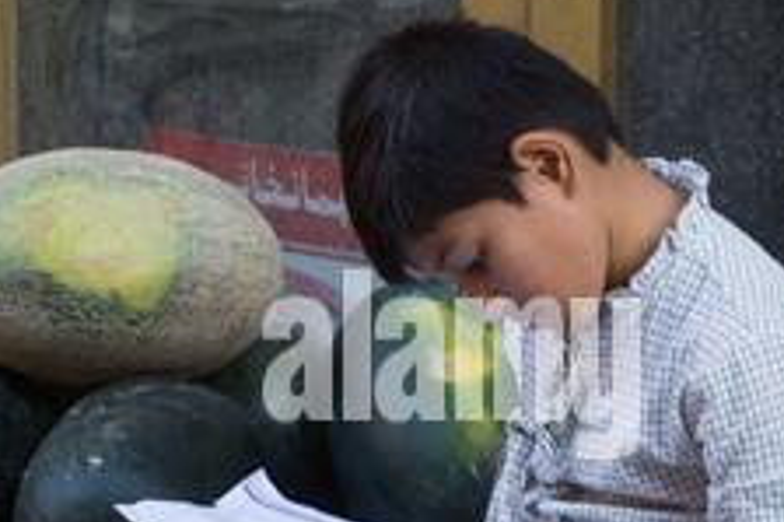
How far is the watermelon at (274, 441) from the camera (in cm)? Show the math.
Edge pixels: (241, 354), (336, 507)
Actual size ≈ 28.7 cm
Size in pixels = sqrt((336 - 241)^2 + (507 - 354)^2) = 180 px
Focal length ≈ 2810 px
Distance = focal length * actual size / size in pixels = 2810 * 28.7 / 180 = 448.0 cm
